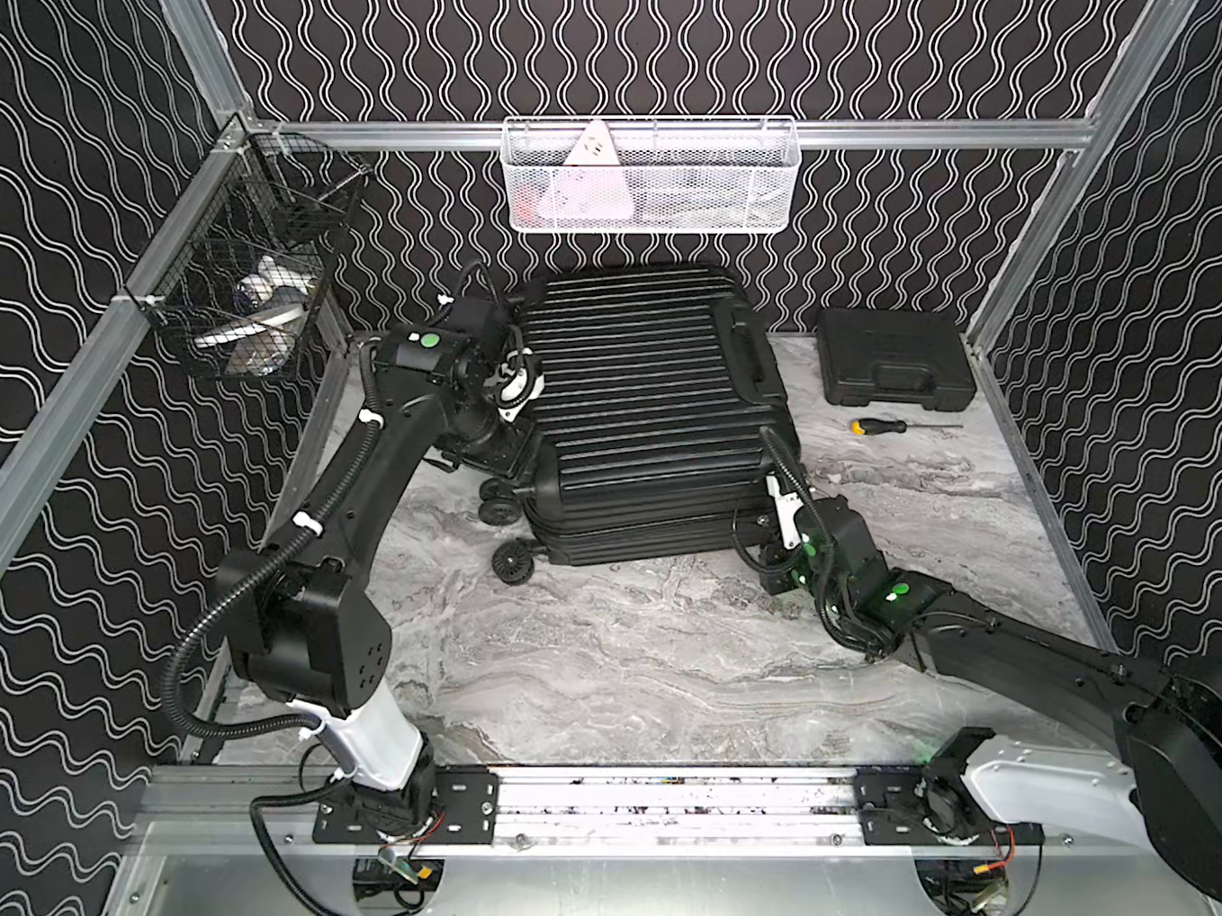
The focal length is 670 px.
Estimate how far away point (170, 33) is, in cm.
81.9
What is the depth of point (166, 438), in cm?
80.2
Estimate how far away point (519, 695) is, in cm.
84.0
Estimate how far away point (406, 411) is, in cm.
53.2
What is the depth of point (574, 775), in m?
0.79
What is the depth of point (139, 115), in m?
0.76
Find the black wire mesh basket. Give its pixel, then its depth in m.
(240, 288), 0.856 m
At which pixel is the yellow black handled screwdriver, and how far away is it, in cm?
(859, 425), 107.9 cm
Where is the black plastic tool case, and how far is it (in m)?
(908, 357), 1.126 m
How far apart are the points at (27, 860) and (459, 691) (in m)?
0.41
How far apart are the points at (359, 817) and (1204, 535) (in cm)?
100.1
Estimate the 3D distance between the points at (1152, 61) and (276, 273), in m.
1.18
